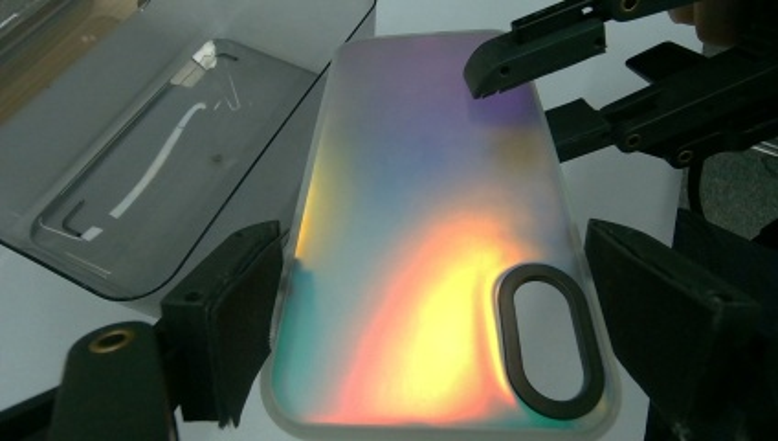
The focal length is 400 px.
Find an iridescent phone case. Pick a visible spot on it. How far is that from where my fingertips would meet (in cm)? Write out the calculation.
Where the fingertips would meet: pixel (423, 247), depth: about 11.4 cm
Iridescent phone case: pixel (441, 326), depth: about 8.1 cm
Ahead = object depth - fingertip depth = 8.1 - 11.4 = -3.3 cm
Right of the fingertips: about 0.1 cm
Down from the fingertips: about 1.4 cm
Distance = sqrt(ahead^2 + right^2 + down^2) = sqrt((-3.3)^2 + 0.1^2 + 1.4^2) = 3.6 cm
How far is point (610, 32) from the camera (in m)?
0.384
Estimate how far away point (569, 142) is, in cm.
14.0
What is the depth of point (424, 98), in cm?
11.9
